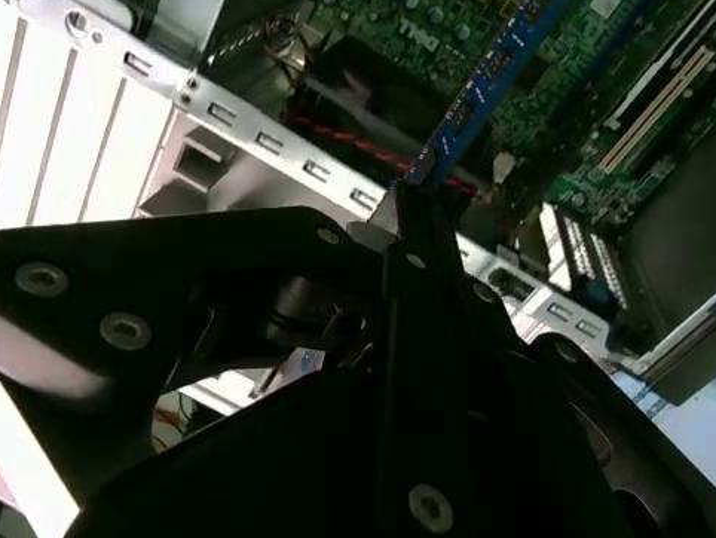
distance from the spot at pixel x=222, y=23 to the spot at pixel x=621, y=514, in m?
Approx. 0.228 meters
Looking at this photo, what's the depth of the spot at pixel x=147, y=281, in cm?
Approx. 8.6 centimeters
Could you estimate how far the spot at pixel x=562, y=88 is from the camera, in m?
Approx. 0.353 meters
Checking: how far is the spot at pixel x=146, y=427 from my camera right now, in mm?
Approx. 78 millimeters
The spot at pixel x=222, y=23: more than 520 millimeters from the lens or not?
No
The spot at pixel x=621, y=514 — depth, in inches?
Approx. 3.1 inches
